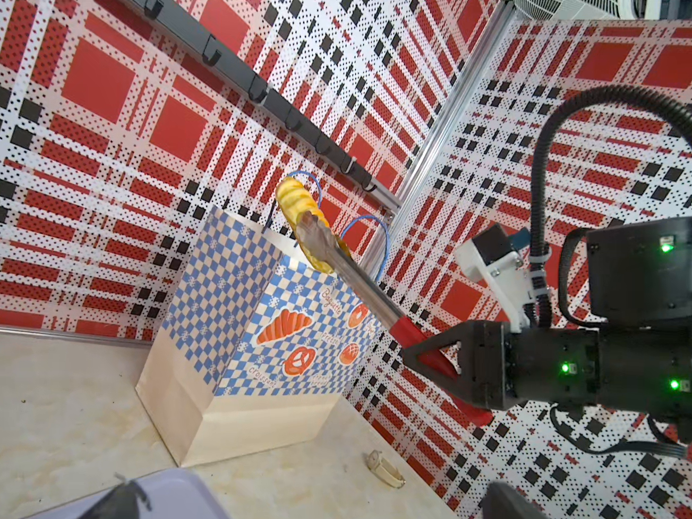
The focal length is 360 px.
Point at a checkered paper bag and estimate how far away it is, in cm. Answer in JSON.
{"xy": [266, 331], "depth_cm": 41.6}
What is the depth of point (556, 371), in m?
0.266
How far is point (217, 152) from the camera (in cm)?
60.6
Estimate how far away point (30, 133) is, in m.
0.454
